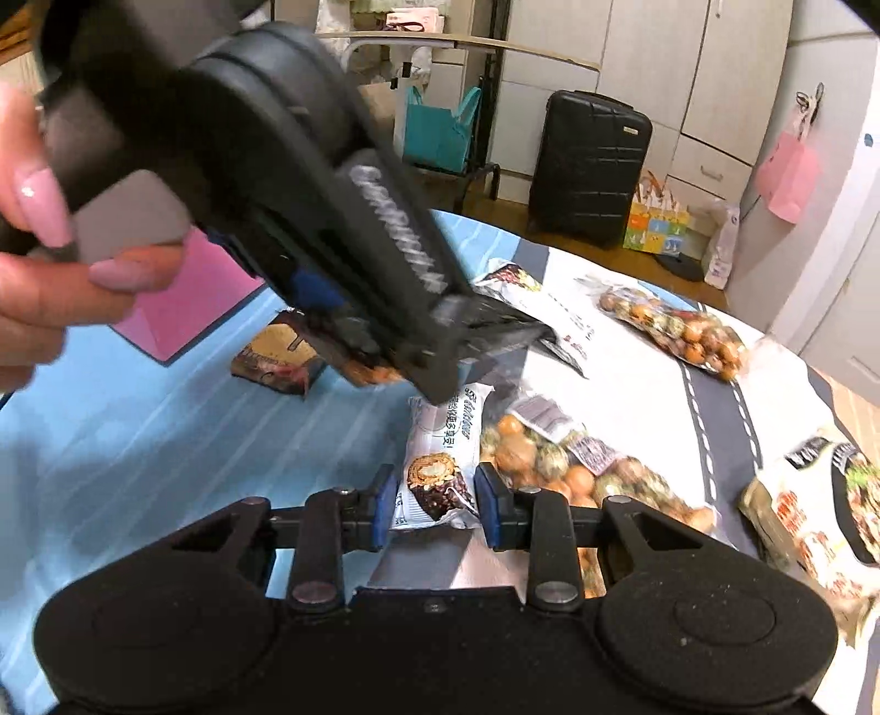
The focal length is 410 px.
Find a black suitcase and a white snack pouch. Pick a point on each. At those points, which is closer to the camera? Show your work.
Black suitcase: pixel (594, 142), depth ≈ 109.5 cm
White snack pouch: pixel (435, 493), depth ≈ 12.9 cm
Comparison: 12.9 < 109.5
Closer to the camera: white snack pouch
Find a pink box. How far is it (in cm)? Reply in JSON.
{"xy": [212, 284], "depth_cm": 25.0}
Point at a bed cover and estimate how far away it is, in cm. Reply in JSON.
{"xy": [120, 447], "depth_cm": 18.8}
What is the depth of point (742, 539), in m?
0.173
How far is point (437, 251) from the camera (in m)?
0.086
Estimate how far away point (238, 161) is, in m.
0.064
